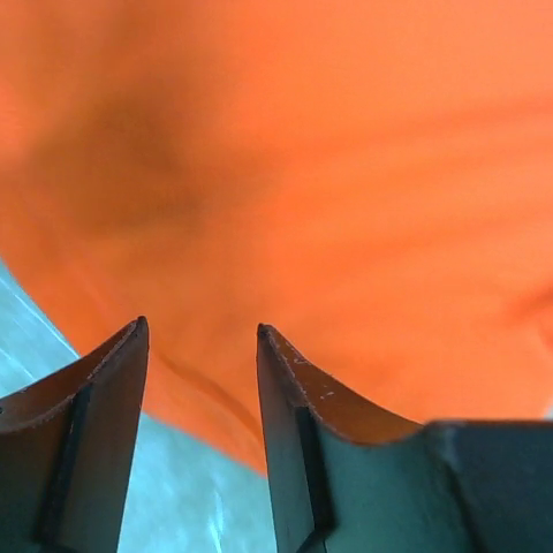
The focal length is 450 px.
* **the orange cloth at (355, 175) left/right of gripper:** Right
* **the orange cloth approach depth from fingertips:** 0.089 meters
